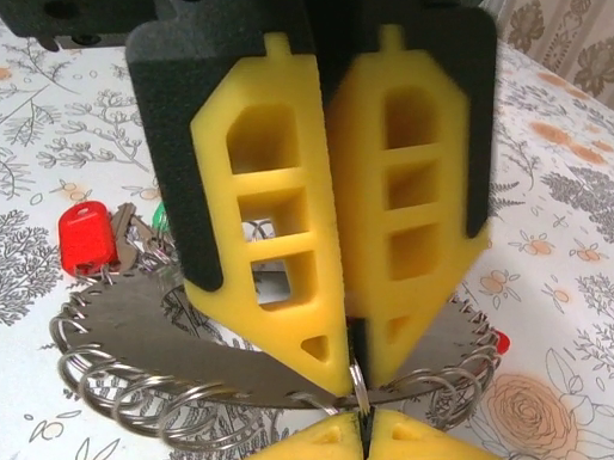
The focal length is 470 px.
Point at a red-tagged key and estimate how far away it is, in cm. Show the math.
Position in the image: (87, 244)
Edges: (60, 240), (112, 235)
Span in pixels = √((112 − 60)² + (240 − 235)²) = 52 px
Actual span ≈ 2.3 cm
Depth = focal length × actual span / span in pixels = 470 × 2.3 / 52 = 20.8 cm
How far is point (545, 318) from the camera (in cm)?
24.6
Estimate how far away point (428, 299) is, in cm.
8.8
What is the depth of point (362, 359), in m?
0.090
